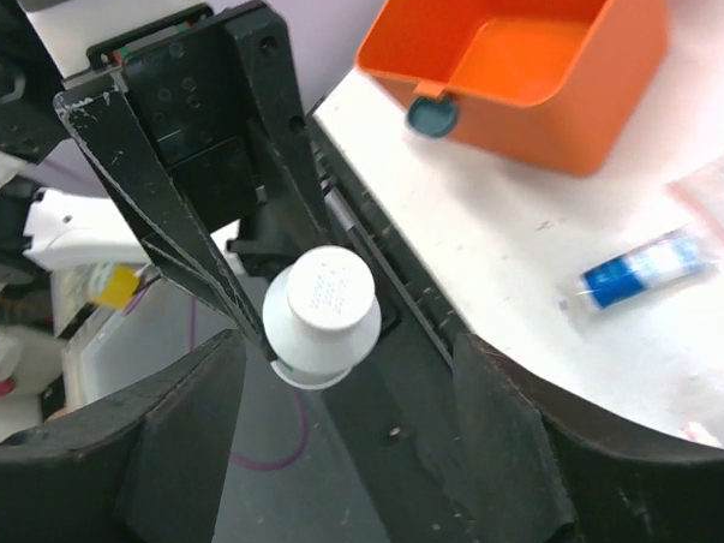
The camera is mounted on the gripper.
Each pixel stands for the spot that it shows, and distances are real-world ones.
<question>Distance between the spot at pixel x=383, y=95 and the spot at pixel x=664, y=386 please
A rough figure will do.</question>
<answer>44 cm</answer>
<question>is the spot at pixel x=30, y=323 more distant from the lens than the spot at pixel x=298, y=303
Return a boolean.</question>
<answer>true</answer>
<question>The spot at pixel x=115, y=49 and the spot at pixel x=143, y=330: which one is nearer to the camera?</question>
<answer>the spot at pixel x=115, y=49</answer>
<question>what is distance of the spot at pixel x=710, y=155 to the camera
A rough figure will do.</question>
<answer>40 cm</answer>
<question>depth check: the spot at pixel x=383, y=95 vs the spot at pixel x=664, y=386, which is farther</question>
<answer>the spot at pixel x=383, y=95</answer>
